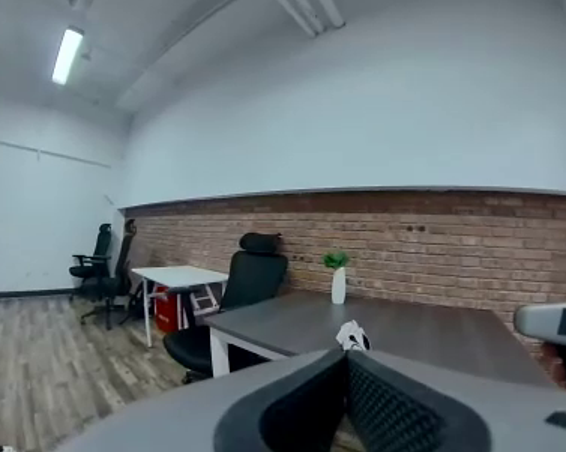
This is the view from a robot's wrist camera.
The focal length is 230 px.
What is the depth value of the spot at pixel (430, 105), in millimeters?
1033 millimeters
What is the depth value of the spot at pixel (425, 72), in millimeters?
1055 millimeters
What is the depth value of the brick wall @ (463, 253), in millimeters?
981 millimeters
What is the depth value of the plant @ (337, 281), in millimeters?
1179 millimeters
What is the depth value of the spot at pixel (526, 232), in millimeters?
774 millimeters
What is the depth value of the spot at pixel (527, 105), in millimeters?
693 millimeters
